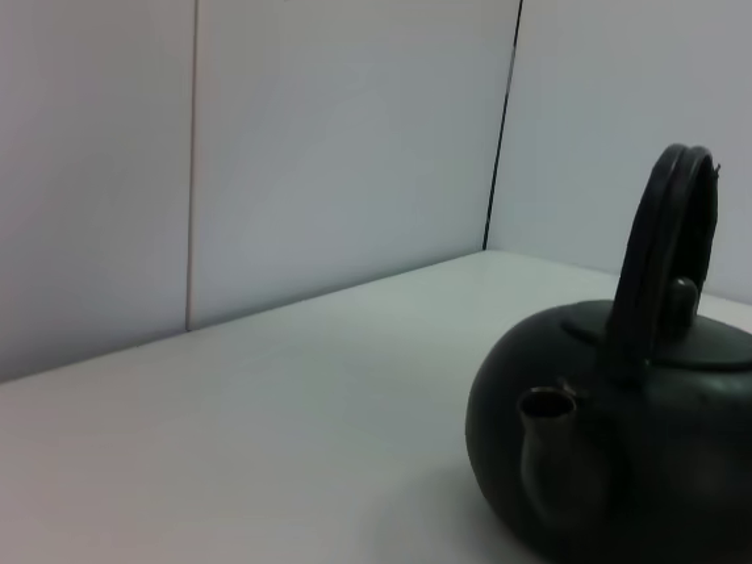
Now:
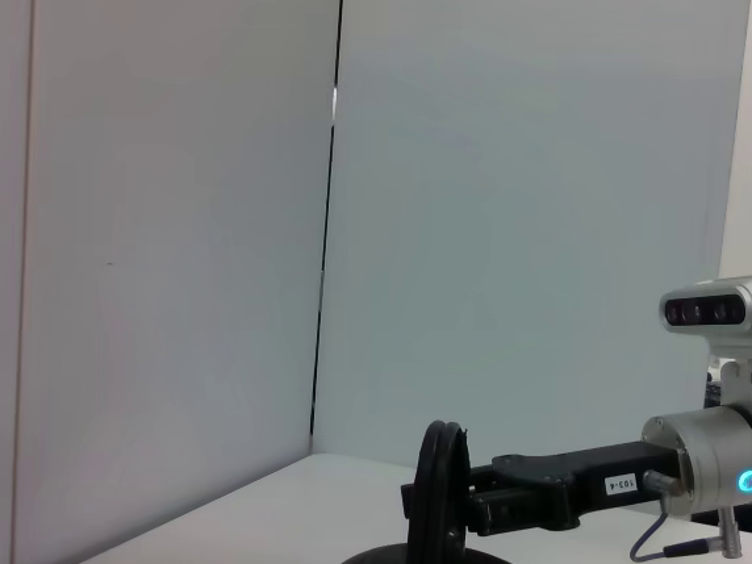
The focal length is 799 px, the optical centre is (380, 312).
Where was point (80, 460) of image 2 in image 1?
[256, 212]
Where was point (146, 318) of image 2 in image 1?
[325, 66]
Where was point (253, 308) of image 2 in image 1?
[437, 75]
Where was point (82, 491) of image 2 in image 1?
[257, 244]
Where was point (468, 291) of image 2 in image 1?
[690, 67]
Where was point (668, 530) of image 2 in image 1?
out of view
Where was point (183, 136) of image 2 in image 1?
out of view
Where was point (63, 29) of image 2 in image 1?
out of view
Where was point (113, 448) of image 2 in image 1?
[288, 206]
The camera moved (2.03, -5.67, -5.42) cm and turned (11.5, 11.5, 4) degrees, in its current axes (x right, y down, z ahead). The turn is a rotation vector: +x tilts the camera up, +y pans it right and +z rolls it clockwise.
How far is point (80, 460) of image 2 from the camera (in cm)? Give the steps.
Same point in image 1: (256, 212)
Lens distortion: small
Corrected for the turn = (256, 212) rotated by (-11.5, -11.5, -4) degrees = (83, 388)
Parallax in y = 388 - 460 = -72 px
Pixels from centre = 388 - 312 = 76 px
Depth = (focal length × move down - pixels from centre × move ahead) / parallax = (799 × (-5.67) - 76 × (-5.42)) / (-72) = (-4530.33 - (-411.92)) / (-72) = -4118.41 / (-72) = 57.2 cm
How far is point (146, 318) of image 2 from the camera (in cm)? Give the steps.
Same point in image 1: (325, 66)
Lens distortion: small
Corrected for the turn = (325, 66) rotated by (-11.5, -11.5, -4) degrees = (153, 238)
Parallax in y = 238 - 318 = -80 px
Pixels from centre = 238 - 312 = -74 px
Depth = (focal length × move down - pixels from centre × move ahead) / parallax = (799 × (-5.67) - (-74) × (-5.42)) / (-80) = (-4530.33 - 401.08) / (-80) = -4931.41 / (-80) = 61.6 cm
